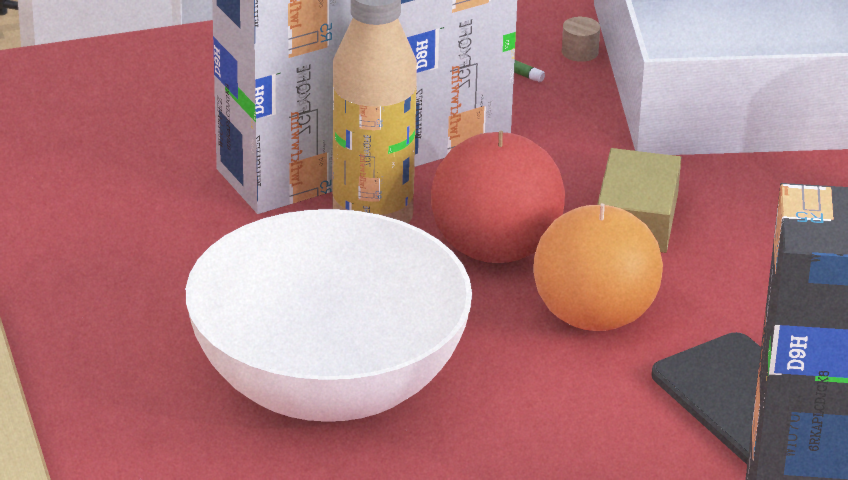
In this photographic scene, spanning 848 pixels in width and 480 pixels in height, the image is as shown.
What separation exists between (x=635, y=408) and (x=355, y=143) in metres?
0.24

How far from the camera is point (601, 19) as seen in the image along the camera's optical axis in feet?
6.22

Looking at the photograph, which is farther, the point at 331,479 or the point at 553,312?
the point at 553,312

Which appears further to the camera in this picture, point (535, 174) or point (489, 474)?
point (535, 174)

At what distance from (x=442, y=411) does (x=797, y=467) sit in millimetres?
241

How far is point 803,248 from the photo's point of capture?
1.32 metres

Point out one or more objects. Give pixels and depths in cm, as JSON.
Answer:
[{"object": "bottle", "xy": [374, 113], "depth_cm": 164.0}, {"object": "bowl", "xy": [328, 311], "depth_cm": 160.8}]

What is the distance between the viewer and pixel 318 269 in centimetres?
161.0

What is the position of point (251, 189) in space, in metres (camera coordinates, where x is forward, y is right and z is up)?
(1.703, -0.107, 0.031)

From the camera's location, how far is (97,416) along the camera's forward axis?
5.059 ft

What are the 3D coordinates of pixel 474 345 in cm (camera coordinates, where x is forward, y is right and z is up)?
(160.3, 3.0, -6.2)

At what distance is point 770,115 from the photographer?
1761 millimetres

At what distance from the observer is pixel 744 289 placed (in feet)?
5.43

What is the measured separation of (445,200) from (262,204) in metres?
0.13

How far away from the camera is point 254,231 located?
1.59m

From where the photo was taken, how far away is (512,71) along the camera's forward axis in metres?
1.75

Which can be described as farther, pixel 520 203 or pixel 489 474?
pixel 520 203

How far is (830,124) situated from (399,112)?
0.30 meters
